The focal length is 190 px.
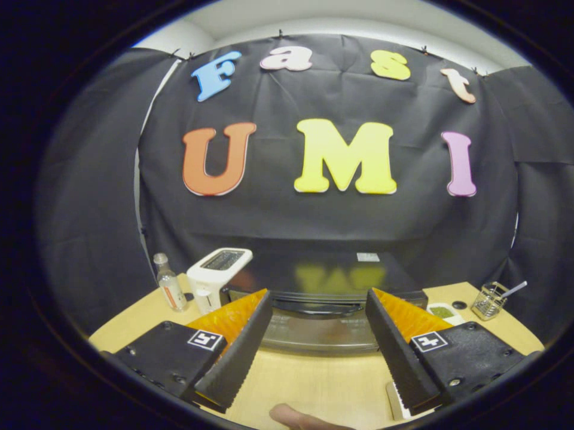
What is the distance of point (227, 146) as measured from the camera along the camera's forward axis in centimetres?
63.7

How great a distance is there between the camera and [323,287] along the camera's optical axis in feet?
0.916

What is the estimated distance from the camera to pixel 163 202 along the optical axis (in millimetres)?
694

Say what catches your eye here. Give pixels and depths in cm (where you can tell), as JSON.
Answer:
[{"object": "clear bottle", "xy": [168, 289]}, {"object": "white pop-up toaster", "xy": [216, 274], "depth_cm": 38.8}, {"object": "handle", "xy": [318, 307], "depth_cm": 23.3}, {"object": "toaster oven", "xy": [324, 280], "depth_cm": 30.4}, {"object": "wire holder", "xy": [488, 301]}, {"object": "small white dish", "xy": [442, 311], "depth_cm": 32.1}]

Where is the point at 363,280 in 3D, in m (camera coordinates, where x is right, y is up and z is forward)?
(0.125, -0.129, 0.288)

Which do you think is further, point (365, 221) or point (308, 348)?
point (365, 221)

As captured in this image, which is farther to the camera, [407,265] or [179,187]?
[179,187]

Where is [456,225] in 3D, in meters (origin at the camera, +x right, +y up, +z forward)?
(0.642, -0.045, 0.525)

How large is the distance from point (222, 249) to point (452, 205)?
0.823 meters

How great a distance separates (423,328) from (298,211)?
1.863 feet

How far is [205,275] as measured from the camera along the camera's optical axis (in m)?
0.382

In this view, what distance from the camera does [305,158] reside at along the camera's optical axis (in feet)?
1.999

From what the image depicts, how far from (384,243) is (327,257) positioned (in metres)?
0.297

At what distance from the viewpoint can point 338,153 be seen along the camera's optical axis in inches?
23.30

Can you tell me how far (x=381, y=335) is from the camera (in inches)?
3.21

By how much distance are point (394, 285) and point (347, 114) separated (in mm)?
635

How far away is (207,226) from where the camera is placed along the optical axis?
67.3 cm

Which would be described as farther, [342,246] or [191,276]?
[342,246]
